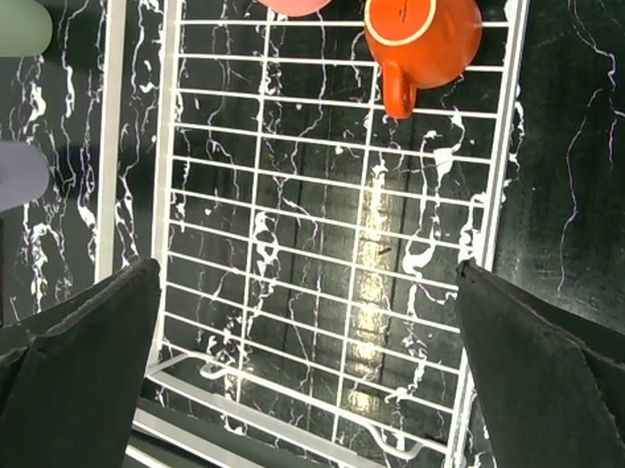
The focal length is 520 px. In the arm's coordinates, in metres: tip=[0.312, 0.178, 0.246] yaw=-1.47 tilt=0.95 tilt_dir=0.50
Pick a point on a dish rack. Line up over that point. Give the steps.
Dish rack: pixel (362, 402)
Spot straight below the gripper: (471, 228)
Gap right in the picture ≈ -0.084 m
Gap up in the picture ≈ -0.137 m
Picture right, in the arm's axes = (cos(yaw), sin(yaw)) = (cos(-1.47), sin(-1.47)) = (0.101, -0.995)
Picture up, in the arm's axes = (-sin(yaw), cos(yaw)) = (0.995, 0.101)
Move = gap right * picture right + gap up * picture up = -0.084 * (0.101, -0.995) + (-0.137) * (0.995, 0.101) = (-0.145, 0.070) m
Goal = tip + move = (0.312, 0.178) + (-0.145, 0.070) = (0.167, 0.248) m
Distance to move = sqrt((-0.145)^2 + 0.070^2) = 0.161 m
Lined up already (within 0.02 m)? 0.161 >= 0.02, so no
